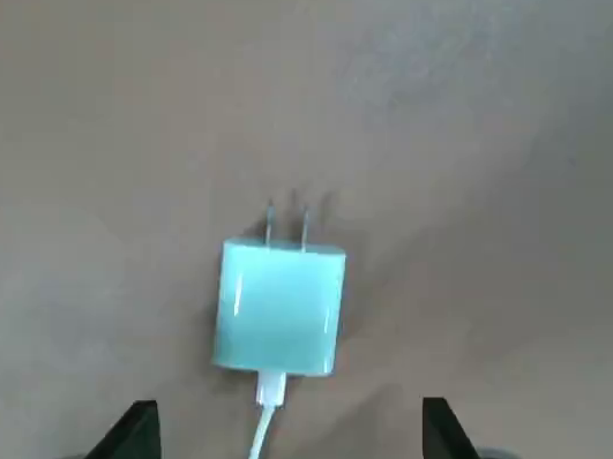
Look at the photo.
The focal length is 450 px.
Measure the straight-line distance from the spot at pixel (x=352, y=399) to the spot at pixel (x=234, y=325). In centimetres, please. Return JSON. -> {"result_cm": 6.3}
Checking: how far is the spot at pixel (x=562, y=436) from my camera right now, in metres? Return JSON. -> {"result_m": 0.181}
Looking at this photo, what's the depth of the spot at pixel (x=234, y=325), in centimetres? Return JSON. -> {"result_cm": 15.1}
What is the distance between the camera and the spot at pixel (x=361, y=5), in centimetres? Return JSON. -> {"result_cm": 16.8}
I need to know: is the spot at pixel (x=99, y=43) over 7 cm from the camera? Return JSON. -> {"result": true}
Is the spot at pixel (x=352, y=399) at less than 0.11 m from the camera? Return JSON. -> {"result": false}
